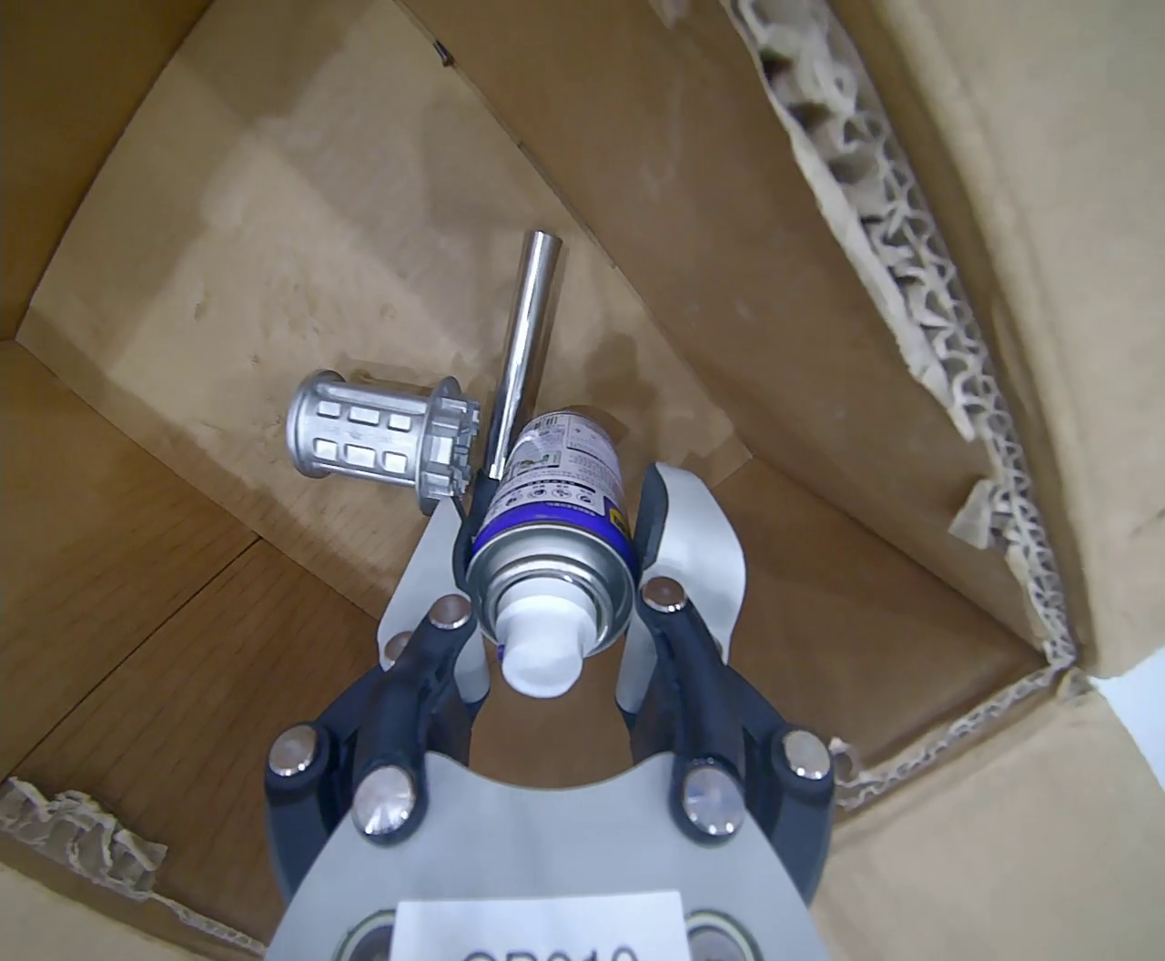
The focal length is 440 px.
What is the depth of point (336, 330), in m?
0.19
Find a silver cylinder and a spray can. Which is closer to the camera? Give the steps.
Silver cylinder: pixel (528, 335), depth ≈ 18.3 cm
Spray can: pixel (552, 565), depth ≈ 9.3 cm
Depths: 9.3 < 18.3
Closer: spray can
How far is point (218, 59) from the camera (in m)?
0.15
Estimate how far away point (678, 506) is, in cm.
10.2
